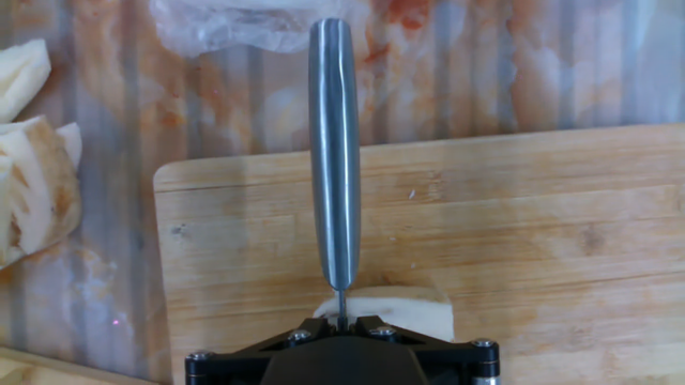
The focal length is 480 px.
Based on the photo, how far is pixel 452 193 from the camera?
30.0cm

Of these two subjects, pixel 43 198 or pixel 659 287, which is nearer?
pixel 43 198

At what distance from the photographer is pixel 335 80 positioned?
0.517 ft

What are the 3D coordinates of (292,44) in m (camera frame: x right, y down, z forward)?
(-0.034, -0.098, 0.307)

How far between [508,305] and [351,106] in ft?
0.66

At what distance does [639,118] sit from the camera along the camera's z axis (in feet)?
1.03

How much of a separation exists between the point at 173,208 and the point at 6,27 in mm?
161

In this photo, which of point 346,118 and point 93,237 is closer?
point 346,118

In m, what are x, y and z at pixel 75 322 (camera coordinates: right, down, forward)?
(-0.178, 0.081, 0.319)

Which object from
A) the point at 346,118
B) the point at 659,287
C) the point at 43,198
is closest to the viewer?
the point at 346,118

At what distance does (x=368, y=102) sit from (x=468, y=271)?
12.5cm

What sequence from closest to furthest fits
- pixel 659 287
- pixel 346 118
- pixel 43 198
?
pixel 346 118, pixel 43 198, pixel 659 287

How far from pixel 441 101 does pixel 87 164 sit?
0.23 meters

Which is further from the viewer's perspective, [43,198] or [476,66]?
[476,66]

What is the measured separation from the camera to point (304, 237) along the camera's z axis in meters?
0.30

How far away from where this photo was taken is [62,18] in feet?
1.01

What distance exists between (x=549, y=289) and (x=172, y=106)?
0.27 metres

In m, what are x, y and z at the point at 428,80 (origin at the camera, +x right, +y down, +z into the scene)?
(0.053, -0.077, 0.312)

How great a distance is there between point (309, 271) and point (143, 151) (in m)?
0.13

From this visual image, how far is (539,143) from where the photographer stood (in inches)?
11.77

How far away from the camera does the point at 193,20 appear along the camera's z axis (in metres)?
0.28

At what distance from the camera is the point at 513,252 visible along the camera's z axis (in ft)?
0.99

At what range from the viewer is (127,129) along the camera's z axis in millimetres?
312
